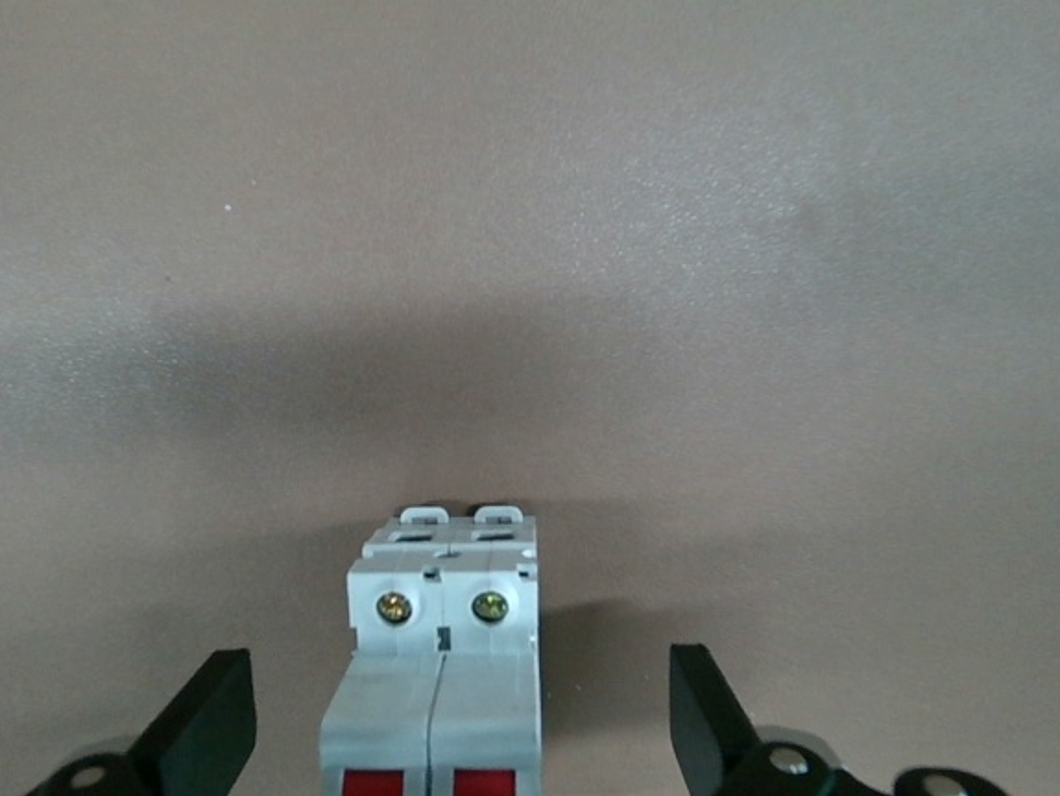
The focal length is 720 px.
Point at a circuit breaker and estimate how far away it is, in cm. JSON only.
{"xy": [444, 693], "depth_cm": 12.3}
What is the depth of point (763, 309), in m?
0.17
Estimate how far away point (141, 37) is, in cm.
16.1
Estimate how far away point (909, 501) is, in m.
0.17
